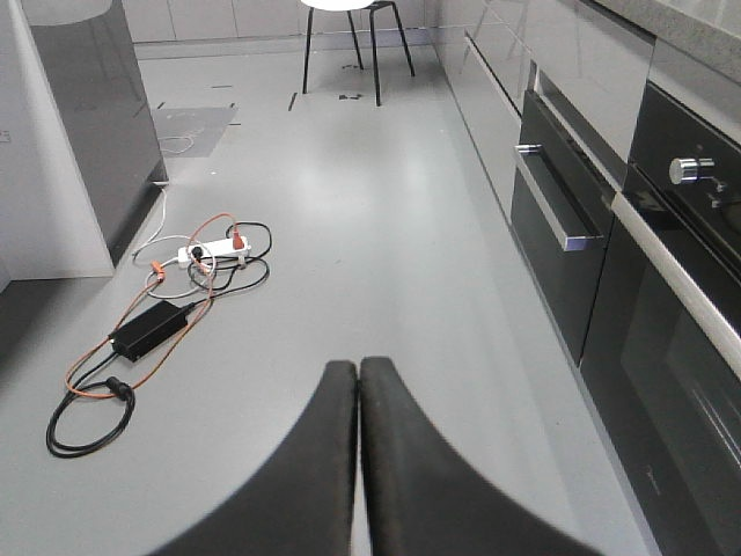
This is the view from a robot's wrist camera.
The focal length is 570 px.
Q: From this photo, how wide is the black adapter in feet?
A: The black adapter: about 0.3 feet.
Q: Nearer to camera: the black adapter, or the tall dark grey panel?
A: I'd say the black adapter.
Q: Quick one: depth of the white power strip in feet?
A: Its depth is about 5.9 feet.
